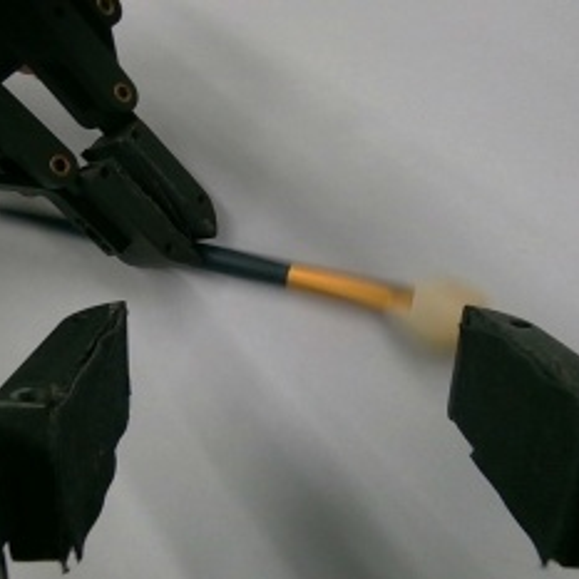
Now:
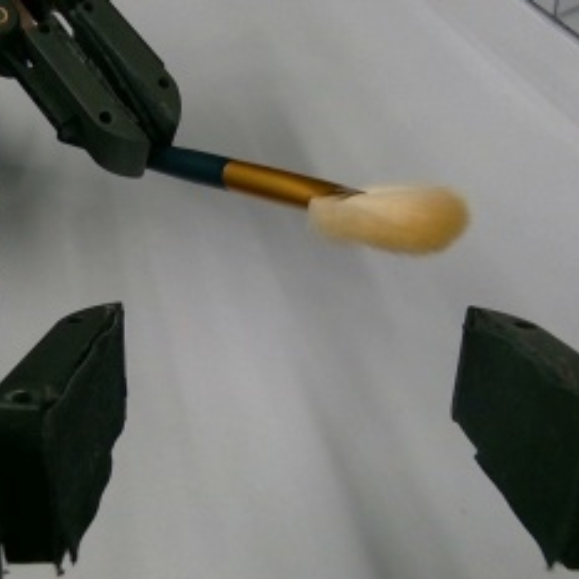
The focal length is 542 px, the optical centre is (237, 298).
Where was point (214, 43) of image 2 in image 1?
out of view
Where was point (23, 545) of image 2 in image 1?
on the gripper
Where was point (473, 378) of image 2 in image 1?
on the gripper
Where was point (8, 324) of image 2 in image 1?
out of view
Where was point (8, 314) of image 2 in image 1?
out of view
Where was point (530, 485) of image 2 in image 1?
on the gripper
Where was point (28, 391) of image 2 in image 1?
on the gripper
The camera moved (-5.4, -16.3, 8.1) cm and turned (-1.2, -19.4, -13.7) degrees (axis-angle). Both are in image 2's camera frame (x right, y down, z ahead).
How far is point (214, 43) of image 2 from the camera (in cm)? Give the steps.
In image 1: out of view, so can't triangulate
Depth ≈ 34.6 cm
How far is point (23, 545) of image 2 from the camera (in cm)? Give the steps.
In image 1: it moves with the camera, so can't triangulate
Depth ≈ 6.5 cm
